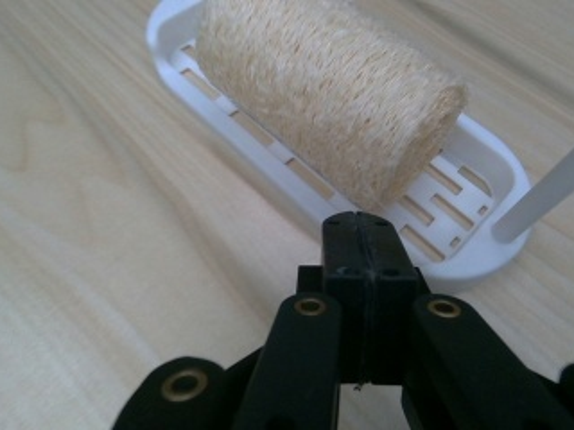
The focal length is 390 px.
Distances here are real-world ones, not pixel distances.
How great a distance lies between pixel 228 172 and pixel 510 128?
4.60 inches

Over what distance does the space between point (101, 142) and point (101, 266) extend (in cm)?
5.1

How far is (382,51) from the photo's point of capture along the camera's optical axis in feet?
0.342

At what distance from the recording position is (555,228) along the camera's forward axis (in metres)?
0.135

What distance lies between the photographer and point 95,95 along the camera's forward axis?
16.4cm

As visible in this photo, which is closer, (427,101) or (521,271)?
(427,101)

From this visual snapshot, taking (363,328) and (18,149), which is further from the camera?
(18,149)

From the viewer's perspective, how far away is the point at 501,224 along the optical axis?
113mm

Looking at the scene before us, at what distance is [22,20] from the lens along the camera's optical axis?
0.183m

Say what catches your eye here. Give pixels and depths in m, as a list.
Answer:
- tan loofah roll [330,85]: 0.107 m
- white slotted tray [474,257]: 0.114 m

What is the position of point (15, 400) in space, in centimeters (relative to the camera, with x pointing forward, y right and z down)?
(11.4, -7.5, 5.2)

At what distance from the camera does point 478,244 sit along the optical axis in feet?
0.381

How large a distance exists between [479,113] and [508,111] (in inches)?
0.51

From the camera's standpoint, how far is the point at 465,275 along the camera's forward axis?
0.112m

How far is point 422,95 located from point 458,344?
0.216 ft

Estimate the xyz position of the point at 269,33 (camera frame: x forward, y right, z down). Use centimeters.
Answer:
(11.4, -0.5, -5.3)

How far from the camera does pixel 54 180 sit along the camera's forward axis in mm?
146

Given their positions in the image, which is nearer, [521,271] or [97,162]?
[521,271]
